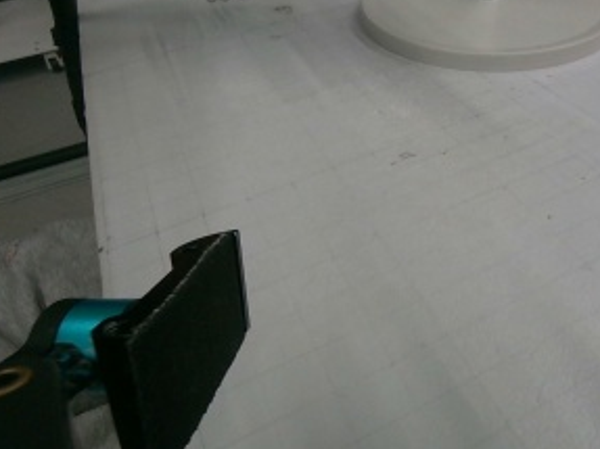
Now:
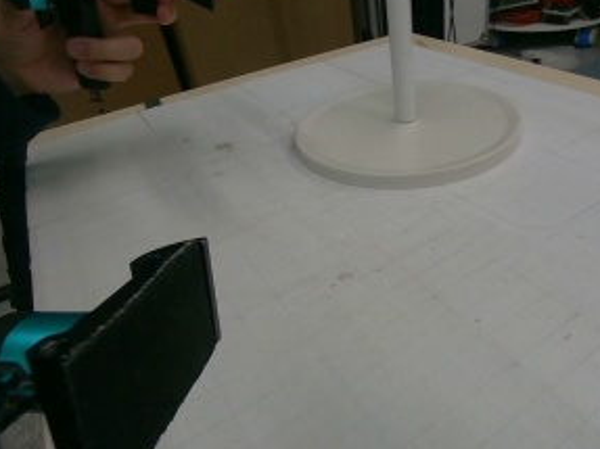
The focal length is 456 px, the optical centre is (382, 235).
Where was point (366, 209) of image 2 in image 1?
[435, 89]
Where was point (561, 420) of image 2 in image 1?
out of view
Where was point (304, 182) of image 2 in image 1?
[368, 54]
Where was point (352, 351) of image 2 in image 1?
[409, 231]
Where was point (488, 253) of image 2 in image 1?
[567, 148]
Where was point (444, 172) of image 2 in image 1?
[527, 55]
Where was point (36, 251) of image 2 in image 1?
[91, 99]
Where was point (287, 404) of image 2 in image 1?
[339, 274]
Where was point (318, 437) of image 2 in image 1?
[369, 309]
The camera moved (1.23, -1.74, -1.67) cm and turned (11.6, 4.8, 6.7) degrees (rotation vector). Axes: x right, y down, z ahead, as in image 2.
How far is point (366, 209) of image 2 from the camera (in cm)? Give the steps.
Match in image 1: (435, 89)
Lens distortion: small
With the camera's turn undone = (435, 89) rotated by (-11.6, -4.8, -6.7) degrees = (384, 183)
Parallax in y = 183 - 209 = -26 px
Pixels from centre = 183 - 235 = -52 px
Depth = (focal length * move down - pixels from centre * move ahead) / parallax = (456 * (-1.74) - (-52) * (-1.67)) / (-26) = (-793.44 - 86.84) / (-26) = -880.28 / (-26) = 33.9 cm
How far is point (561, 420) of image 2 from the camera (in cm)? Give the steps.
Match in image 1: out of view, so can't triangulate
Depth by eye ≈ 18.9 cm
